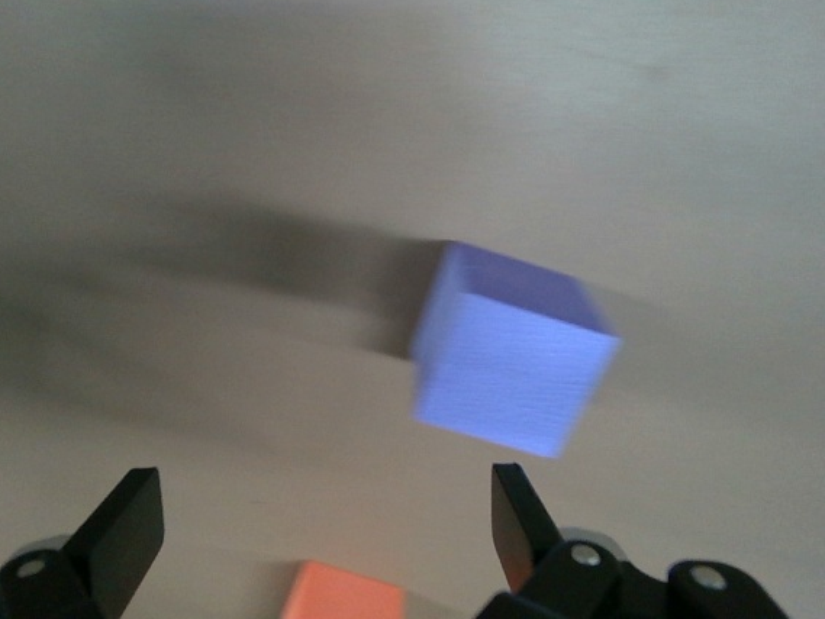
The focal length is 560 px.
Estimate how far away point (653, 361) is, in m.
0.28
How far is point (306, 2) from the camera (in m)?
0.23
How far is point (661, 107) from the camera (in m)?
0.23
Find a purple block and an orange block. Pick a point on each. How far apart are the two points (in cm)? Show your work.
Purple block: at (513, 360), depth ≈ 21.4 cm
Orange block: at (348, 595), depth ≈ 34.0 cm
Offset in the image plane ≈ 17.6 cm
Depth offset = 34.0 - 21.4 = 12.6 cm
Distance = √(offset in the image plane² + depth offset²) = √(17.6² + 12.6²) = 21.6 cm
